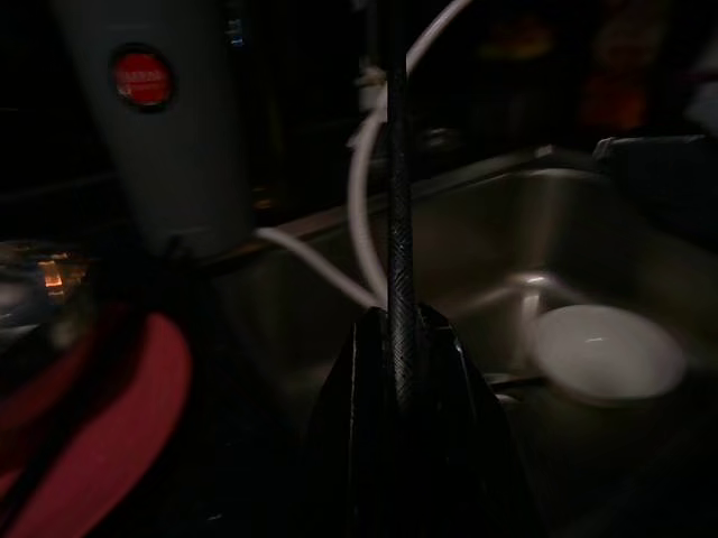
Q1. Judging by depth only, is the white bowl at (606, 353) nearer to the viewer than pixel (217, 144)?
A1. Nope.

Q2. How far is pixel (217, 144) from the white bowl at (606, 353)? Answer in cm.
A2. ~47.0 cm.

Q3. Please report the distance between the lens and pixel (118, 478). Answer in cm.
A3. ~22.7 cm.

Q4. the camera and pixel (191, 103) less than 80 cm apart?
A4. Yep.

